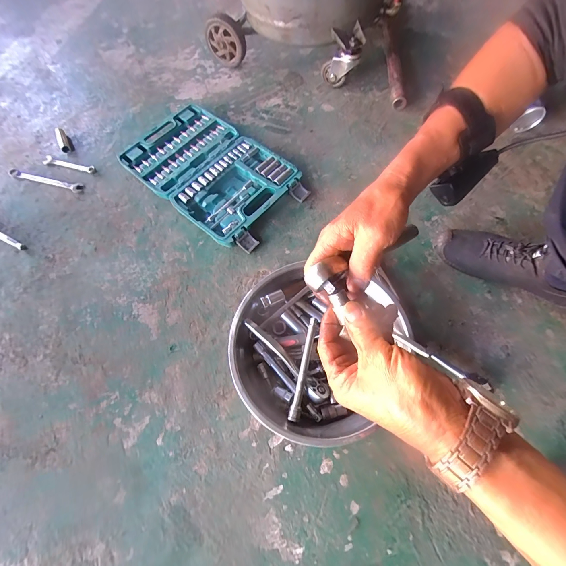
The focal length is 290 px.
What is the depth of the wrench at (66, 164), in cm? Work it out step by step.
Edges: (44, 160), (96, 170)
Physical span across the view ≈ 12.7 cm
Span in the image = √((96 - 44)² + (170 - 160)²) = 53 px
Distance from the camera = focal length × physical span / span in the image = 290 × 12.7 / 53 = 69.5 cm
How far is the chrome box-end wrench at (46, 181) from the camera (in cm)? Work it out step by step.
Edges: (8, 172), (83, 189)
Physical span across the view ≈ 18.1 cm
Span in the image = √((83 - 8)² + (189 - 172)²) = 77 px
Distance from the camera = focal length × physical span / span in the image = 290 × 18.1 / 77 = 68.2 cm
